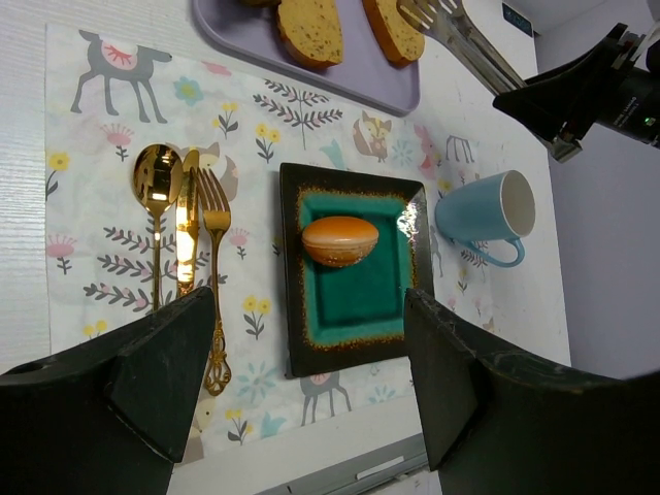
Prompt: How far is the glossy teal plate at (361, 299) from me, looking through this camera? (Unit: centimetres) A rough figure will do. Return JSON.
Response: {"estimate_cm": 45}

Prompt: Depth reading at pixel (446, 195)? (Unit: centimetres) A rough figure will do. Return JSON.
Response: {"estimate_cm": 57}

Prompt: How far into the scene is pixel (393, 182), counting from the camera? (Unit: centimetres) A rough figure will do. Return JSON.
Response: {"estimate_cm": 48}

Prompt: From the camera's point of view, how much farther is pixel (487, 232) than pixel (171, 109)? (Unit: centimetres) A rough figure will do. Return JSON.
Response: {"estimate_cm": 14}

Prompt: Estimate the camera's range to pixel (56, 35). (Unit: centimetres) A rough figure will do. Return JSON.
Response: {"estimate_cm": 31}

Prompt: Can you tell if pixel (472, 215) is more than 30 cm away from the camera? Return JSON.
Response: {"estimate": true}

